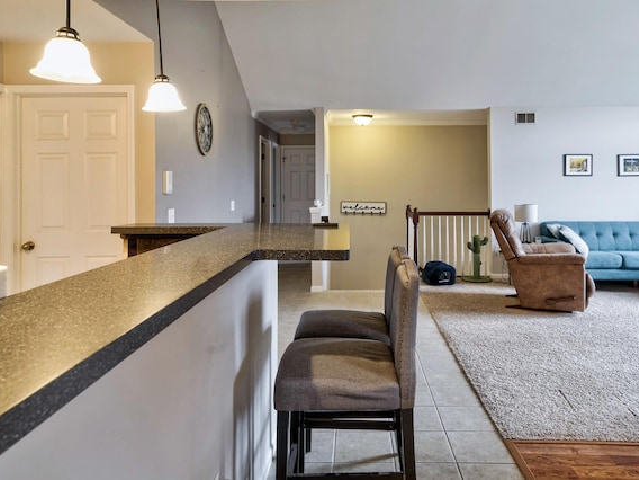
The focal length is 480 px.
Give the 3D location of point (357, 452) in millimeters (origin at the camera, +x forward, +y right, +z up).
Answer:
(2337, 184, -1036)

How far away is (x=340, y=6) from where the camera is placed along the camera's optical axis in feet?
16.6

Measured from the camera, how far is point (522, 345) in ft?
12.4

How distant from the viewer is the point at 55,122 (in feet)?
10.7

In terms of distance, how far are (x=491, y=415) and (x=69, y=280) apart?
2320mm

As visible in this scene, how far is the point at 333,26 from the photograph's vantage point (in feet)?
17.3

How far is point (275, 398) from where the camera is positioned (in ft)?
5.01

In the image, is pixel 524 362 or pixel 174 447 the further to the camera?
pixel 524 362

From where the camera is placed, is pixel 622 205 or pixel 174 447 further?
pixel 622 205

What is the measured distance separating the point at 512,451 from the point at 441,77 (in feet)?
16.1

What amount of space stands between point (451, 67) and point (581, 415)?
4.50 m

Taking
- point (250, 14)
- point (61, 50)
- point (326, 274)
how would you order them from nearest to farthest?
point (61, 50) < point (250, 14) < point (326, 274)

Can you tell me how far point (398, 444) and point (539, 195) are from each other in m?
5.73

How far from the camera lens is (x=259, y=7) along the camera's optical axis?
5.04m

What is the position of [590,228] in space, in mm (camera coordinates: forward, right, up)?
(6276, 3559, 156)

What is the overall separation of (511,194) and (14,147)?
5.83 metres

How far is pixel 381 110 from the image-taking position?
678cm

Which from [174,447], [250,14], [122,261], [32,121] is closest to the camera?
[174,447]

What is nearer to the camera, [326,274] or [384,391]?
[384,391]

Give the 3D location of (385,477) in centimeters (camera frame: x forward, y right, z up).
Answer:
(160, 22, -79)

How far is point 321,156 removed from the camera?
6.28 meters

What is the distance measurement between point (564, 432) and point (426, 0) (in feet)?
14.1

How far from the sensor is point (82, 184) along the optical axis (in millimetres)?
3301
